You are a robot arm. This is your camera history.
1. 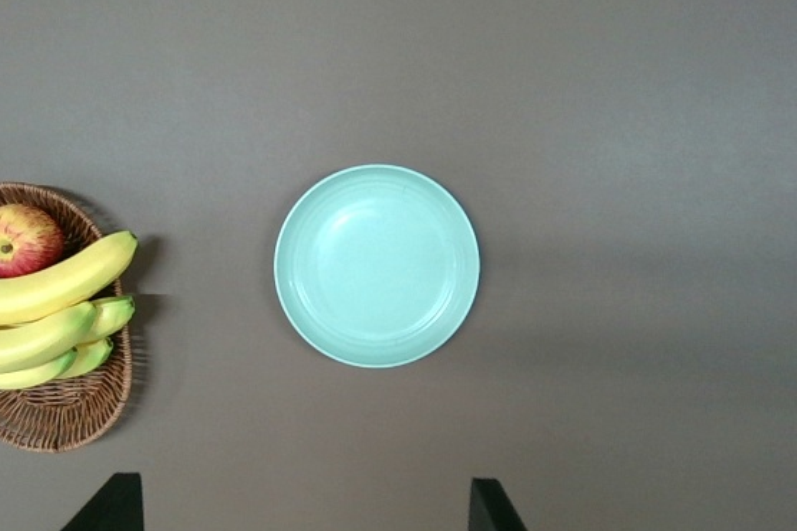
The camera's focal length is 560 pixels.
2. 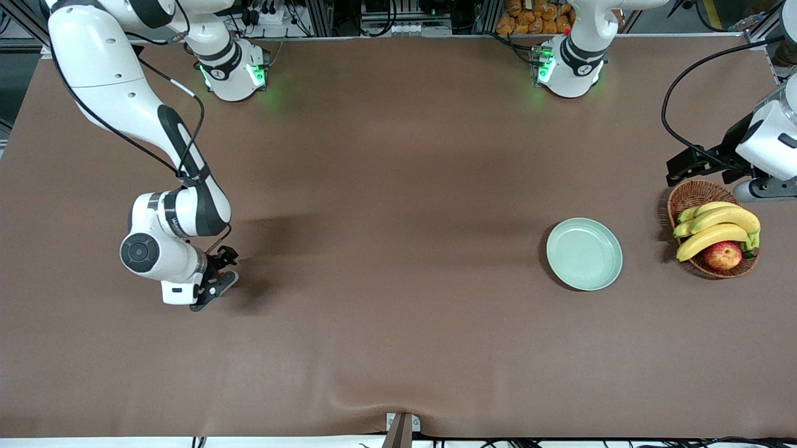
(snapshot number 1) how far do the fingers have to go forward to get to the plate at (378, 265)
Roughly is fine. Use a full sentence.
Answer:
Along the gripper's pointing direction, the plate at (378, 265) lies ahead of the fingertips by 40 centimeters.
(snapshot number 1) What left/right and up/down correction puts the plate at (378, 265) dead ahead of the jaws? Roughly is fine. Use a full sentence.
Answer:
The horizontal and vertical correction to target the plate at (378, 265) is 4 centimeters right and 6 centimeters up.
